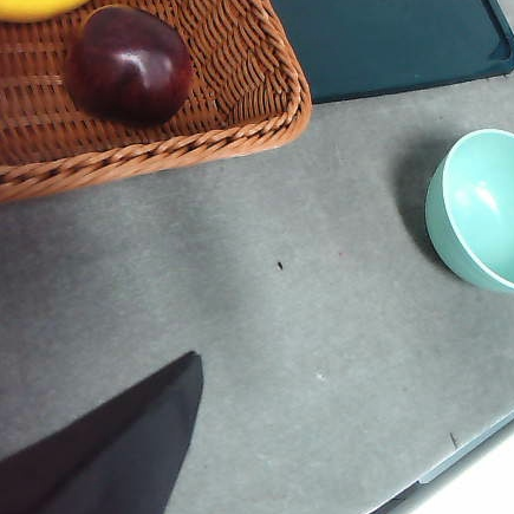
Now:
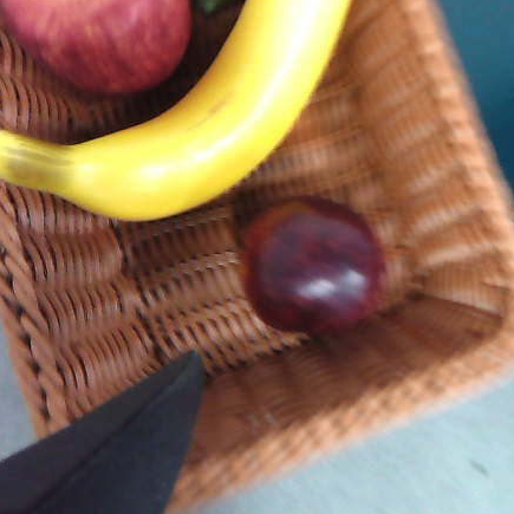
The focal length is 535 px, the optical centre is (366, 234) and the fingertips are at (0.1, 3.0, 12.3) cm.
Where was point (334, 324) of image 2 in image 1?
[146, 93]
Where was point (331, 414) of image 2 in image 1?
[144, 147]
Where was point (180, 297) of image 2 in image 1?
[10, 103]
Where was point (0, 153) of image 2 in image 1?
out of view
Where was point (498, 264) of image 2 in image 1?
[283, 74]
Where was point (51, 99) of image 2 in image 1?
out of view
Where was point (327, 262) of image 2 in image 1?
[140, 42]
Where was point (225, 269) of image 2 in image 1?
[52, 88]
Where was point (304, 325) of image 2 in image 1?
[120, 103]
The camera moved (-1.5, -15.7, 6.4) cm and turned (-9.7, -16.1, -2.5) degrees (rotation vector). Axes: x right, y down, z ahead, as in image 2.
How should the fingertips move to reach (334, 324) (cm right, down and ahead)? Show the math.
Match in image 1: (146, 93)
Lens distortion: small
Corrected for the turn = (146, 93) rotated by (9.7, 16.1, 2.5) degrees = (308, -2)
Shift in y = -2 − 324 = -326 px
Pixels from centre = -2 − 234 = -236 px
Depth = (focal length × move down − pixels from centre × move ahead) ÷ shift = (535 × (-15.7) − (-236) × 6.4) ÷ (-326) = (-8399.5 − (-1510.4)) ÷ (-326) = -6889.1 ÷ (-326) = 21.1 cm
Right of the camera = (x − centre x) × depth ÷ focal length = (334 − 366) × 21.1 ÷ 535 = -1.3 cm
Down from the camera = (y − centre y) × depth ÷ focal length = (324 − 234) × 21.1 ÷ 535 = 3.5 cm
Offset = (right, down, depth) − fingertips = (-1.3, 3.5, 21.1) − (0.1, 3.0, 12.3) = (-1.4, 0.5, 8.8) cm
Would closing now pinch that exact spot? no
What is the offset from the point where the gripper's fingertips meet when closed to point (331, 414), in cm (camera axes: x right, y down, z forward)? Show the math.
Match in image 1: (144, 147)
Lens distortion: small
Corrected for the turn = (144, 147) rotated by (9.7, 16.1, 2.5) degrees = (306, 54)
Shift in y = 54 − 414 = -360 px
Pixels from centre = 54 − 234 = -180 px
Depth = (focal length × move down − pixels from centre × move ahead) ÷ shift = (535 × (-15.7) − (-180) × 6.4) ÷ (-360) = (-8399.5 − (-1152)) ÷ (-360) = -7247.5 ÷ (-360) = 20.1 cm
Right of the camera = (x − centre x) × depth ÷ focal length = (331 − 366) × 20.1 ÷ 535 = -1.3 cm
Down from the camera = (y − centre y) × depth ÷ focal length = (414 − 234) × 20.1 ÷ 535 = 6.8 cm
Offset = (right, down, depth) − fingertips = (-1.3, 6.8, 20.1) − (0.1, 3.0, 12.3) = (-1.4, 3.8, 7.8) cm
Would closing now pinch that exact spot? no
